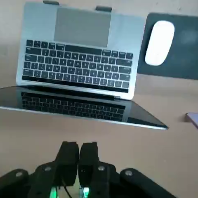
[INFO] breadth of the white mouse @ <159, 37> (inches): 2.3
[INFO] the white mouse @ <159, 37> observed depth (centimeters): 41.2
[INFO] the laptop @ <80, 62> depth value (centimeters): 40.4
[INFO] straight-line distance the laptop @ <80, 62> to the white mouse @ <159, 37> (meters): 0.217
